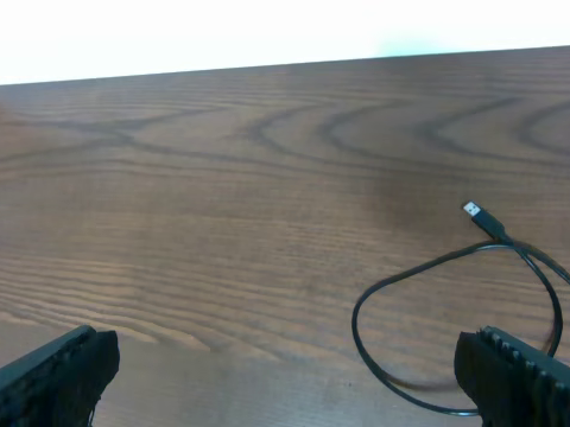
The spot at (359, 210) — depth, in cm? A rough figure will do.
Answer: 40cm
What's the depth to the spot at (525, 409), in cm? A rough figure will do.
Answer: 7cm
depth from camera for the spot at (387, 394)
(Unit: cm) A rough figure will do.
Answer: 34cm
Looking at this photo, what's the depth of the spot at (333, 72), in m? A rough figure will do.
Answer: 0.47m
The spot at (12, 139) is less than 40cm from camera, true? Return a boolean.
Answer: false
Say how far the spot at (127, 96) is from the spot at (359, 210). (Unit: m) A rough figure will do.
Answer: 0.37m
